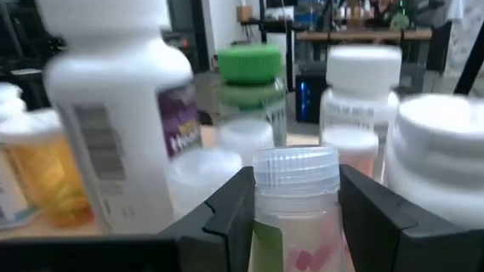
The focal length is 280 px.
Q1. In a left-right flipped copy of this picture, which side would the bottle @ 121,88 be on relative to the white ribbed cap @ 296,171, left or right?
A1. right

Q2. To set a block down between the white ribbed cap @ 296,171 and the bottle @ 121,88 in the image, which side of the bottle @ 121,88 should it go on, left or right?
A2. right

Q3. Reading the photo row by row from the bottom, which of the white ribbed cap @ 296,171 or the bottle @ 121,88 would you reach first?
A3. the white ribbed cap

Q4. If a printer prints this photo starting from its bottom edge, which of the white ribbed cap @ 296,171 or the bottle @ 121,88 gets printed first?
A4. the white ribbed cap

